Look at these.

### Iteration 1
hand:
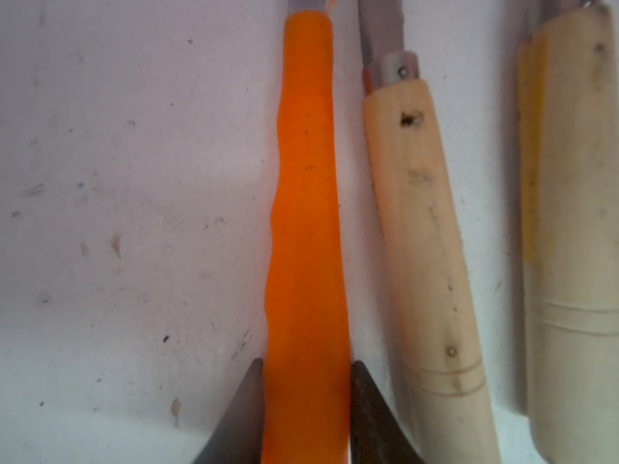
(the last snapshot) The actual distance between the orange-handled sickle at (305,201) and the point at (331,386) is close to 2 inches.

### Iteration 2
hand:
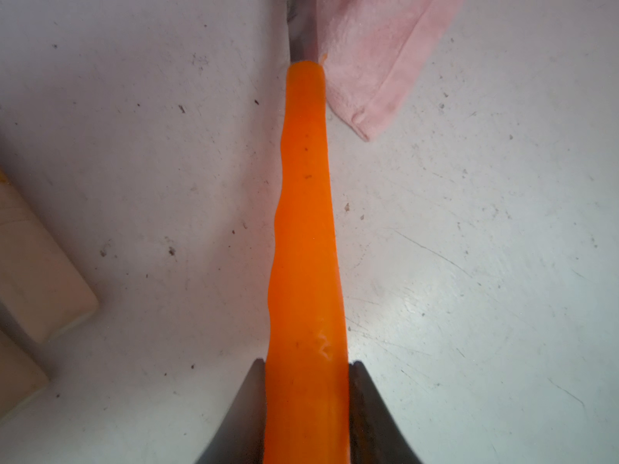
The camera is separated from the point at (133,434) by 5 inches.
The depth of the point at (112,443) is 5 inches.
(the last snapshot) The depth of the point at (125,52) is 5 inches.
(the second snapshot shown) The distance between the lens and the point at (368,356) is 6 inches.

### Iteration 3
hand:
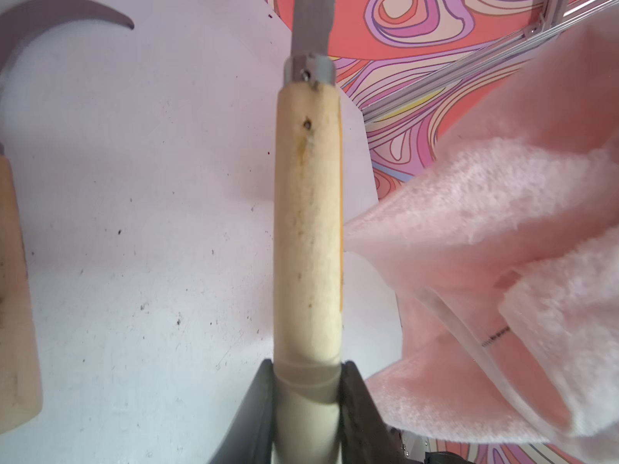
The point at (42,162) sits 6 inches from the camera.
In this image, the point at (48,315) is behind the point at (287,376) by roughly 3 inches.
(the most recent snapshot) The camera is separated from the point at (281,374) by 3 inches.
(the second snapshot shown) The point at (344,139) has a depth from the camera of 5 inches.
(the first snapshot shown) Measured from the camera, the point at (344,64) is 3 inches away.
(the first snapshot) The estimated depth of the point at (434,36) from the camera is 3 inches.
